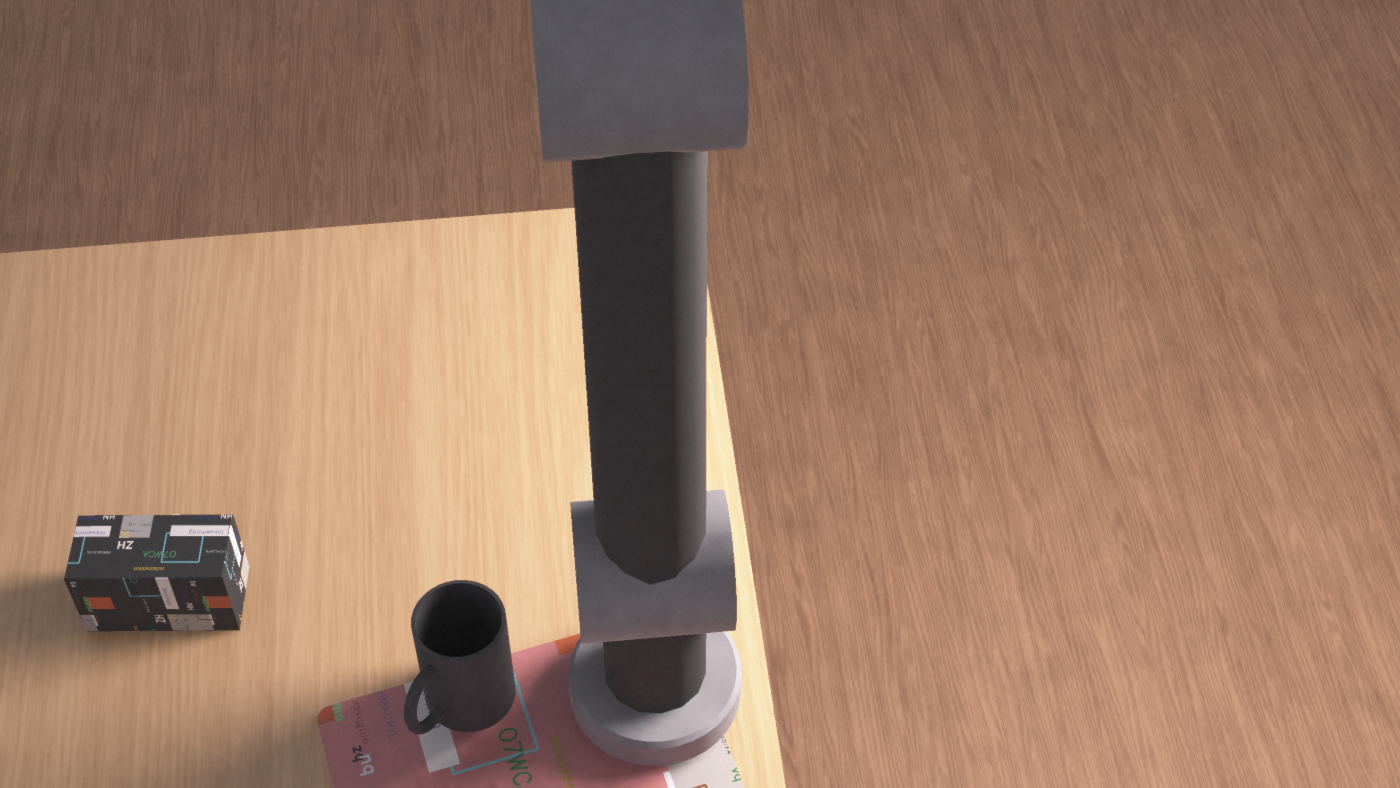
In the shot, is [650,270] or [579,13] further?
[650,270]

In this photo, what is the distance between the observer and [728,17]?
106.8 cm

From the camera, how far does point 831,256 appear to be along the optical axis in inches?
117.14

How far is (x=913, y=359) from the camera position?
285.3 cm

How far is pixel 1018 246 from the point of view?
299.0 cm

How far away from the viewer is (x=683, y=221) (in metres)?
1.164

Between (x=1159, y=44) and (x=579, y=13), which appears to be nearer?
(x=579, y=13)

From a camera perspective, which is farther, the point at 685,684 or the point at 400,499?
the point at 400,499

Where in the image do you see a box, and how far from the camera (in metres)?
[157, 572], 1.584 metres

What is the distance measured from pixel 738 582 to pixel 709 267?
1331 millimetres

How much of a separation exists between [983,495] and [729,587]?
1.334 meters

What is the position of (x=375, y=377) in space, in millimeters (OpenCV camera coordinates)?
(-292, -15, 1810)

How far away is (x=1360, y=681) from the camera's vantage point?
8.293ft

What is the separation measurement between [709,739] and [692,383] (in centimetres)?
39.5

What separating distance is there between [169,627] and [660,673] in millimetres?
423

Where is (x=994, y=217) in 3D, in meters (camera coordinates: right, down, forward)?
(0.443, -0.266, 3.026)

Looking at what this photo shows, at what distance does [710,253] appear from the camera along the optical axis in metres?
2.978

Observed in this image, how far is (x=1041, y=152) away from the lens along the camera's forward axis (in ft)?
10.214
